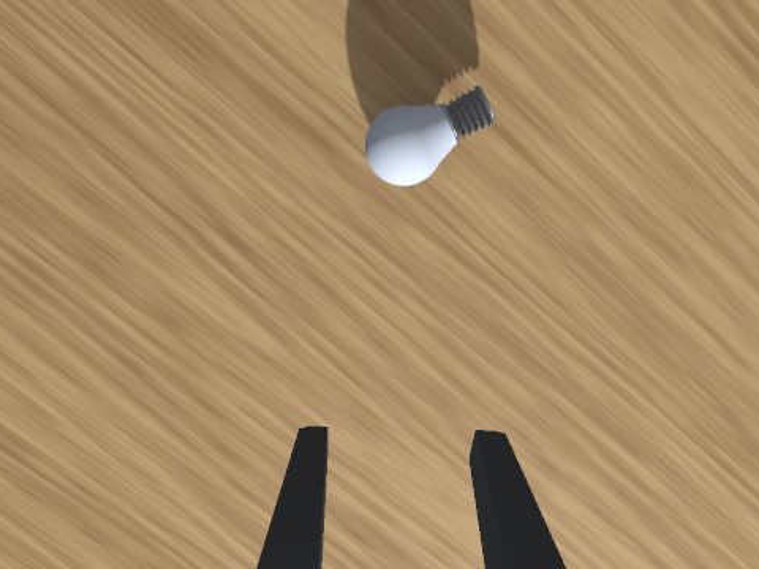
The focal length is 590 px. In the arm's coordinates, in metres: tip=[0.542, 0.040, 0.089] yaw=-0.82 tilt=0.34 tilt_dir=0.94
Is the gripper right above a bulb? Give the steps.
Bulb: at (422, 136)
Going straight down, the gripper lands at: (398, 259)
Gap right in the picture ≈ 0.005 m
Gap up in the picture ≈ 0.047 m
Picture right, in the arm's axes = (cos(yaw), sin(yaw)) = (cos(-0.82), sin(-0.82)) = (0.682, -0.731)
Picture up, in the arm's axes = (-sin(yaw), cos(yaw)) = (0.731, 0.682)
Move = gap right × picture right + gap up × picture up = 0.005 × (0.682, -0.731) + 0.047 × (0.731, 0.682) = (0.038, 0.028) m
Target = tip + move = (0.542, 0.040) + (0.038, 0.028) = (0.580, 0.068) m
Distance to move = √(0.038² + 0.028²) = 0.047 m
Lined up (within 0.02 m)? 0.047 ≥ 0.02, so no
